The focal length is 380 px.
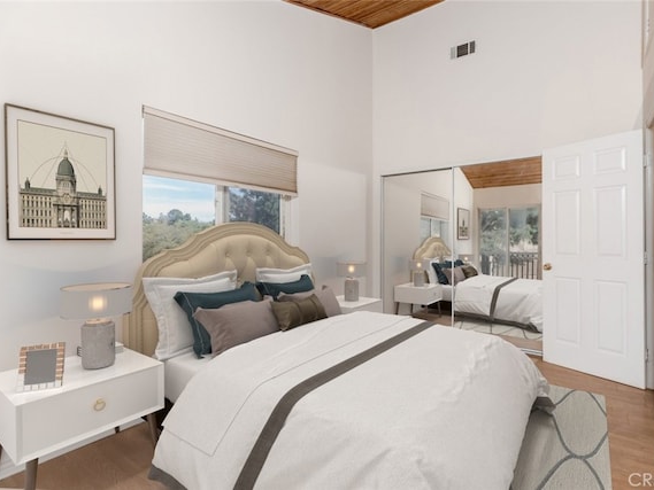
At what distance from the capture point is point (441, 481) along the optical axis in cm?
122

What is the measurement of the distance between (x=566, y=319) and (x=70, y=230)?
13.1 feet

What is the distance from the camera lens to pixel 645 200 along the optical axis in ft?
10.3

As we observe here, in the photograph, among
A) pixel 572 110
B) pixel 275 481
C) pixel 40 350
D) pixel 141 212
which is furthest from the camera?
pixel 572 110

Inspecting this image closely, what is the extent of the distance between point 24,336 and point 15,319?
0.11 m

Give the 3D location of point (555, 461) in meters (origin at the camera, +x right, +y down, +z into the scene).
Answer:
(1.24, 1.18, 2.05)

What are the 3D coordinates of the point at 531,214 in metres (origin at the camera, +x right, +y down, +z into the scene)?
(2.08, -0.31, 3.83)

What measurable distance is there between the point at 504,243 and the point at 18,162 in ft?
13.3

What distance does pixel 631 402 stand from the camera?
9.19ft

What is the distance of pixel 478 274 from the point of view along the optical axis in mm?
4216

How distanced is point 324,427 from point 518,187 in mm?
3431

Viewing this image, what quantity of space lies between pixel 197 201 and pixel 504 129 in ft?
10.4

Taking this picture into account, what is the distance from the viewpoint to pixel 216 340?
231 centimetres

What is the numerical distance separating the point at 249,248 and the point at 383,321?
1.27 m

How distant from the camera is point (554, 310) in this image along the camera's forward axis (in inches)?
141

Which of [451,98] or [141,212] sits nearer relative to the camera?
[141,212]

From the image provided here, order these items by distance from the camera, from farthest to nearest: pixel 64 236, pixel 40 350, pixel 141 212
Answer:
pixel 141 212, pixel 64 236, pixel 40 350

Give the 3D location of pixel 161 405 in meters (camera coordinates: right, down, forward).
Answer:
(-0.90, 0.88, 2.11)

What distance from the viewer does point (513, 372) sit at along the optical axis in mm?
2144

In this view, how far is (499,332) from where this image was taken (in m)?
4.11

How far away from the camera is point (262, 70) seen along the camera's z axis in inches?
139

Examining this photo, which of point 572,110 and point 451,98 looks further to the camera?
point 451,98

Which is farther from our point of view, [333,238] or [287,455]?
[333,238]
